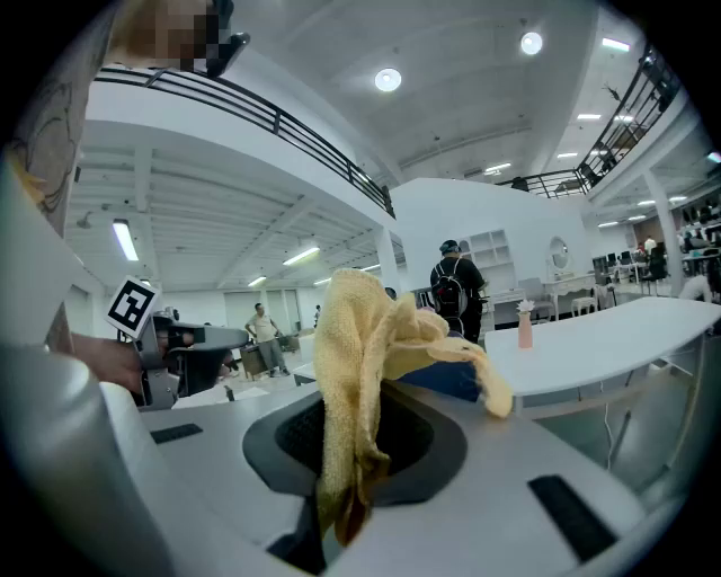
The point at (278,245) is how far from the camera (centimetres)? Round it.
331cm.
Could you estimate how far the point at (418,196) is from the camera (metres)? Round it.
3.51m.
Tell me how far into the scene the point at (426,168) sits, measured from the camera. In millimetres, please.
5809mm.
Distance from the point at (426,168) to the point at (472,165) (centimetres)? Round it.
216cm.
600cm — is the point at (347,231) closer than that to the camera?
Yes.
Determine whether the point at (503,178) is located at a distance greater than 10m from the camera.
No.
